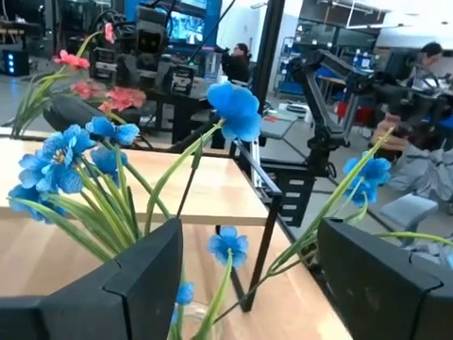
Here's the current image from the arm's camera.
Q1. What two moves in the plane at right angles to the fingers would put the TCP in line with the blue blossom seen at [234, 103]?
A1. Left: 0 centimeters and up: 3 centimeters

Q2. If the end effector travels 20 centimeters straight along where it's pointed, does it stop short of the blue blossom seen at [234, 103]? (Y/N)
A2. N

